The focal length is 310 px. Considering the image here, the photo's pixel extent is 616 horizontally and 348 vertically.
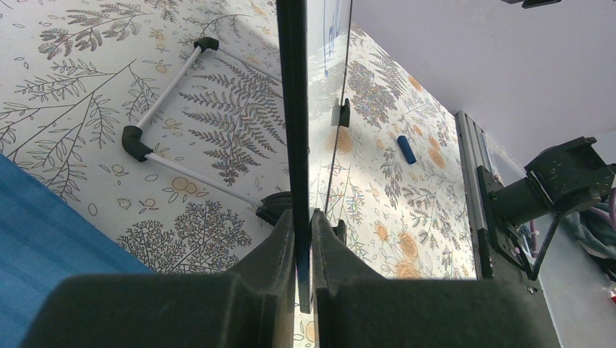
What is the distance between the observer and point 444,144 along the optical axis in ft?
1.826

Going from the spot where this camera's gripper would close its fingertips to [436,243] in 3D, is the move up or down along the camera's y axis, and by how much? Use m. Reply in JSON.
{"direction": "down", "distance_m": 0.057}

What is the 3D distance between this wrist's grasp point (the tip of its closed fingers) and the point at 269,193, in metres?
0.104

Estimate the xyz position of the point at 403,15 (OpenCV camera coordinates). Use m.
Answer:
(0.198, -0.342, 0.653)

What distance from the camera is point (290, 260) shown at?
3.44 inches

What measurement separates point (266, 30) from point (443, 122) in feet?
1.323

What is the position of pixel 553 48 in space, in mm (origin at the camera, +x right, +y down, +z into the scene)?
(487, -256, 615)

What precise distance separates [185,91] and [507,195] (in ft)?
1.560

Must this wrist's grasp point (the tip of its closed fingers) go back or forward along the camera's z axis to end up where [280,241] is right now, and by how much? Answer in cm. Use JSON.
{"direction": "back", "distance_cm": 4.9}

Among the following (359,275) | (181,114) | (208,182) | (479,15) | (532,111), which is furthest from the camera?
(532,111)

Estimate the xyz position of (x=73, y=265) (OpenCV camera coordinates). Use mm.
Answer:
(-110, 41, 144)

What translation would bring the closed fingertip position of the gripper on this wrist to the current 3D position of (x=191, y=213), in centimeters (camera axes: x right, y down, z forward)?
(-7.4, 0.5, 5.2)

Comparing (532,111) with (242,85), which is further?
(532,111)

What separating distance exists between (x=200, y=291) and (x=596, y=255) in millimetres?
943

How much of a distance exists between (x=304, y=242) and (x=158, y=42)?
24.6cm

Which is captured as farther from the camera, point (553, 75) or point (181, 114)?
point (553, 75)

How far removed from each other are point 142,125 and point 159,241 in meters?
0.085

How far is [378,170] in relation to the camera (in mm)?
368

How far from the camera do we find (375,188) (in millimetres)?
343

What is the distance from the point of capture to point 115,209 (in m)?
0.176

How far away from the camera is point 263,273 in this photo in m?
0.075

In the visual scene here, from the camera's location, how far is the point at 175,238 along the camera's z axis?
186 millimetres

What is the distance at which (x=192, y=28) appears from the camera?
0.307 metres

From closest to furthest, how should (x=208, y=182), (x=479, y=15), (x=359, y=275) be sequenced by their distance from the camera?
1. (x=359, y=275)
2. (x=208, y=182)
3. (x=479, y=15)

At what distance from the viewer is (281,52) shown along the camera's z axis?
7.1 centimetres

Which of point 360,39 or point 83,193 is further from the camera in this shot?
point 360,39

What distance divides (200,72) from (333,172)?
0.155m
